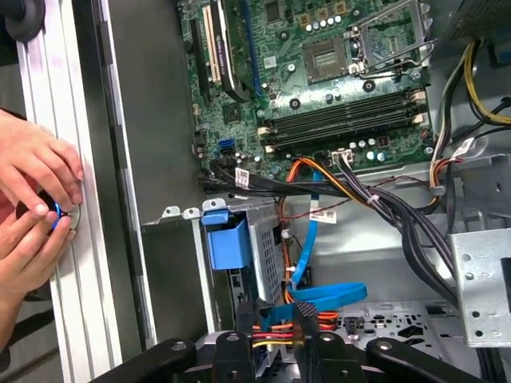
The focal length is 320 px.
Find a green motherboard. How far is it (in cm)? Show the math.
Position in the image: (279, 95)
Opposite edges: (191, 92), (427, 78)
Span in pixels = sqrt((427 - 191)^2 + (92 - 78)^2) = 236 px
Real span: about 25.4 cm
Depth = focal length * real span / span in pixels = 320 * 25.4 / 236 = 34.4 cm
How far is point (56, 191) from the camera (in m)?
0.42
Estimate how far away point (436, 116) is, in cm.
30.2
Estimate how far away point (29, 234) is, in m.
0.41
